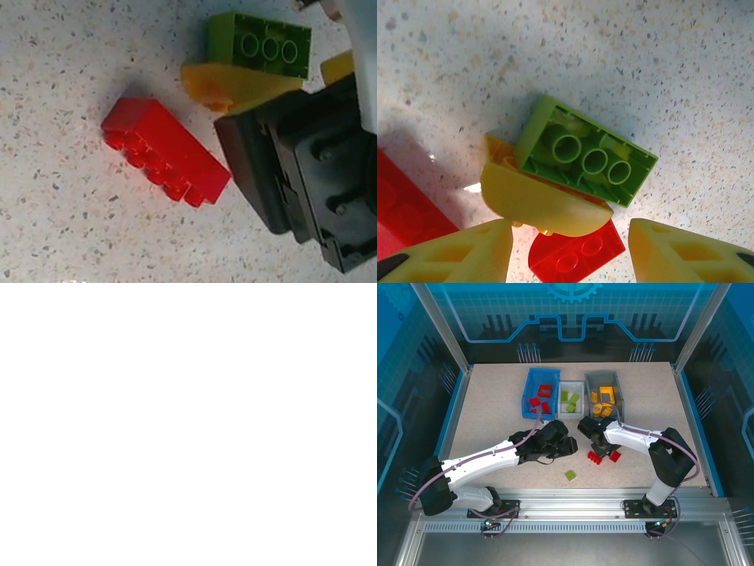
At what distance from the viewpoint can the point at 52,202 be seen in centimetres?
23.5

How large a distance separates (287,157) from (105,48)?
0.115 meters

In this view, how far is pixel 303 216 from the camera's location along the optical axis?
0.628ft

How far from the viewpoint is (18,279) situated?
0.227 meters

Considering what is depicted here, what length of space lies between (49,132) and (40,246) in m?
0.055

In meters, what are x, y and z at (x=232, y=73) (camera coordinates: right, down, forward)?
(0.021, -0.034, 0.261)

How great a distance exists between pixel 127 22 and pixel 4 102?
0.077m

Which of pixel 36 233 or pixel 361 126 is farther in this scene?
pixel 36 233

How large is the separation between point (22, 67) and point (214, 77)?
96 millimetres

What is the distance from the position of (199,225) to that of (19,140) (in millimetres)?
122

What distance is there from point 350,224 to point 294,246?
169mm

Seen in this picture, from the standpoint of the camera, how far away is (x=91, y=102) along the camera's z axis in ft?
0.801

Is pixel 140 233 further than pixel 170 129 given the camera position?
Yes

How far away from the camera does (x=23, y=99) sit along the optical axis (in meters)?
0.222

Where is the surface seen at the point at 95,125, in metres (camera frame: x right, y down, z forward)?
(-0.046, -0.008, 0.247)

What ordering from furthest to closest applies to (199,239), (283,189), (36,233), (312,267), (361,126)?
(312,267) → (199,239) → (36,233) → (283,189) → (361,126)

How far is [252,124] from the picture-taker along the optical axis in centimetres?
20.0

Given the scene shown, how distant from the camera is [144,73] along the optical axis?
26.2 centimetres

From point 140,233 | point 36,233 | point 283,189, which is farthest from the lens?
point 140,233

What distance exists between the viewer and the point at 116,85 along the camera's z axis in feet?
0.827

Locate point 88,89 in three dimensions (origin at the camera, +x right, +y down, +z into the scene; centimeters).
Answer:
(-4.9, -2.6, 24.2)

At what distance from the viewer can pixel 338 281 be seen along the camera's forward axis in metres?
0.387

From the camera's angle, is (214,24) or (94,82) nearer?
(94,82)
